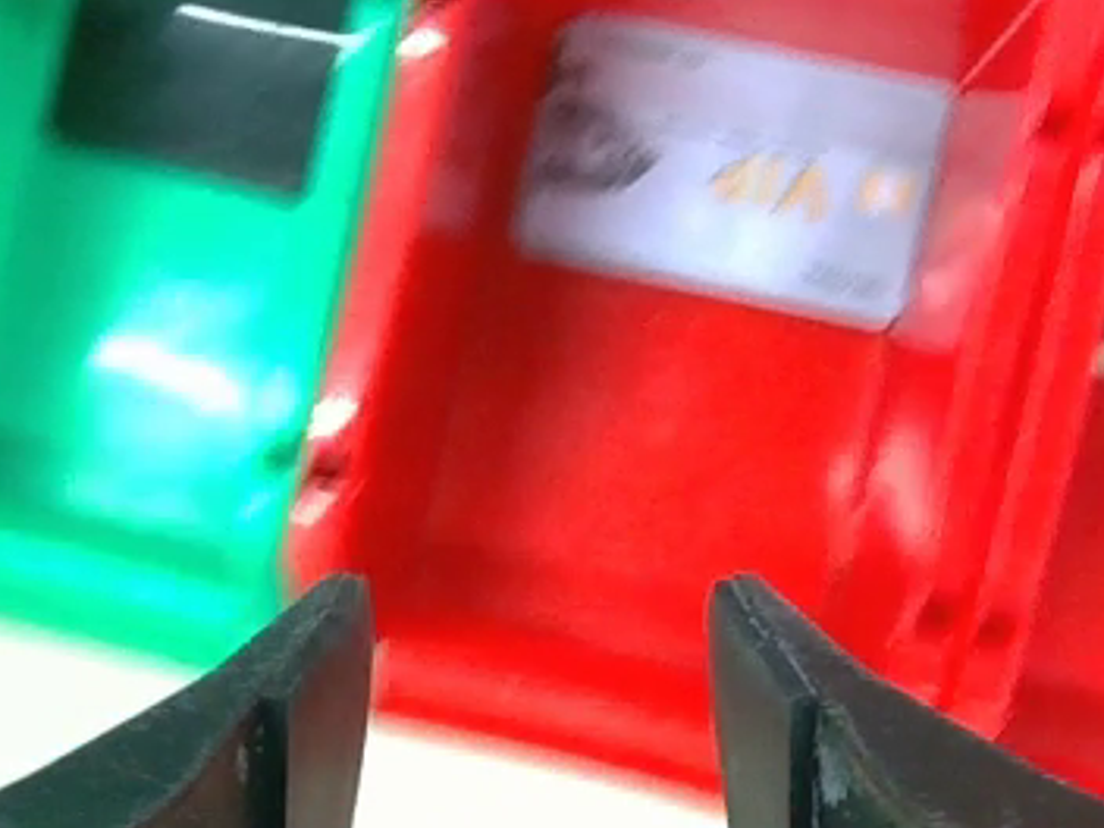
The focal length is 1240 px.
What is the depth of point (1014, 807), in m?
0.079
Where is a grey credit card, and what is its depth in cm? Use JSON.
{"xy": [704, 164], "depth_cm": 29.0}
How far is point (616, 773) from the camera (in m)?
0.255
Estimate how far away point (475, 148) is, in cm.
25.5
